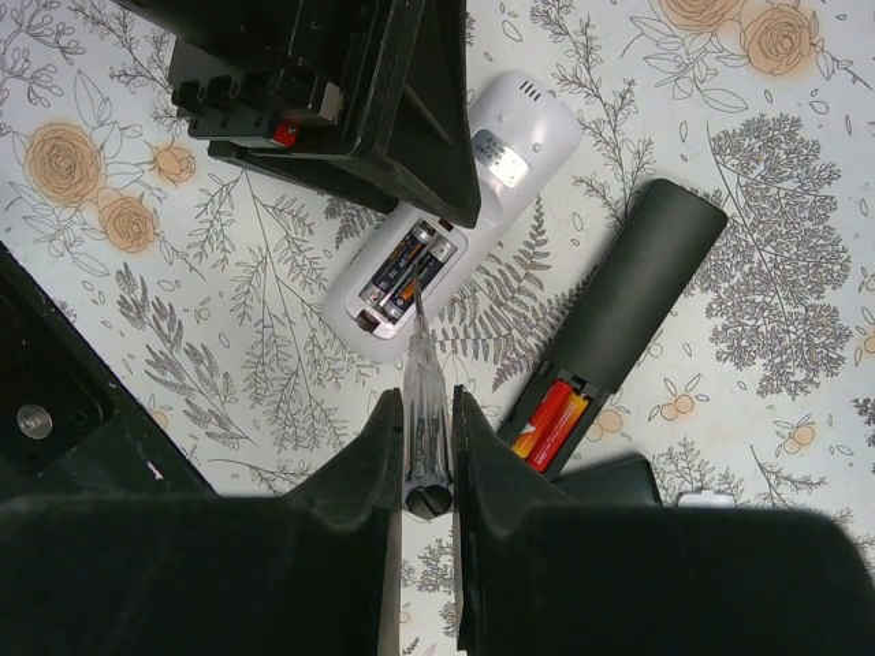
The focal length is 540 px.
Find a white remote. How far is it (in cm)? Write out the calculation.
Position in the image: (520, 130)
Edge pixels: (342, 342), (551, 93)
Span in pixels = sqrt((551 - 342)^2 + (342 - 93)^2) = 325 px
Physical span ≈ 14.4 cm
Distance = focal length * physical span / span in pixels = 540 * 14.4 / 325 = 23.9 cm
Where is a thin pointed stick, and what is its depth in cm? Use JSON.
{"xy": [421, 371], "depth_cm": 15.0}
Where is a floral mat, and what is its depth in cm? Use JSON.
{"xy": [207, 356], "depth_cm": 27.7}
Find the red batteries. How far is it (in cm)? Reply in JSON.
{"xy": [544, 421], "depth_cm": 25.8}
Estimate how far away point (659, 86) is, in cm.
23.2
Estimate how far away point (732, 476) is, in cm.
26.9
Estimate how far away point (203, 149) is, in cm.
25.3
